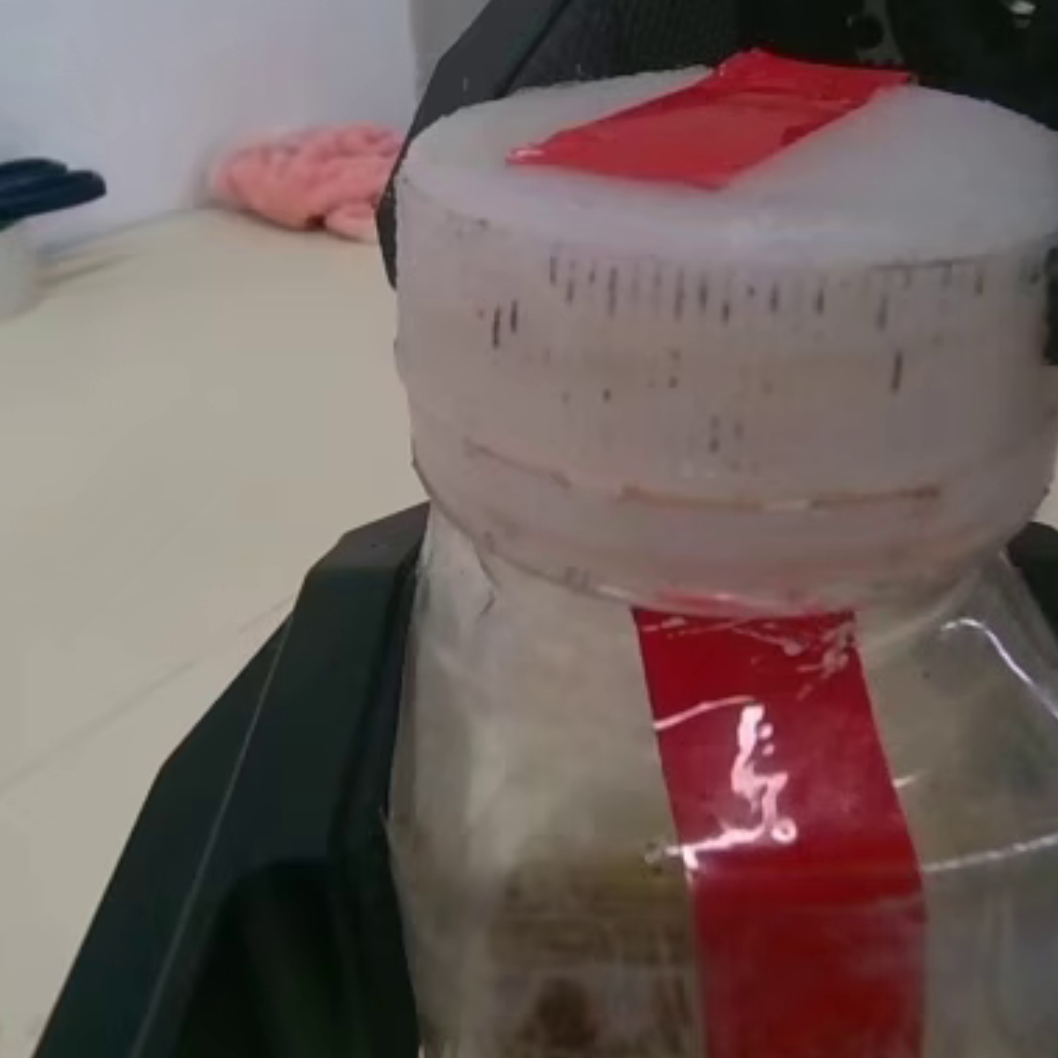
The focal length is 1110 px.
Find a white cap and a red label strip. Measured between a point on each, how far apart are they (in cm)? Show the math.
White cap: pixel (771, 392), depth ~ 5.6 cm
Red label strip: pixel (791, 822), depth ~ 5.8 cm
Difference in the image plane ~ 2.2 cm
Depth difference = 5.8 - 5.6 = 0.2 cm
Distance = sqrt(difference in the image plane**2 + depth difference**2) = sqrt(2.2**2 + 0.2**2) = 2.2 cm
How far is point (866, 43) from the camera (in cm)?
13.3
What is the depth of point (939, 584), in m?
0.06
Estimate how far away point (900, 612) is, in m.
0.06
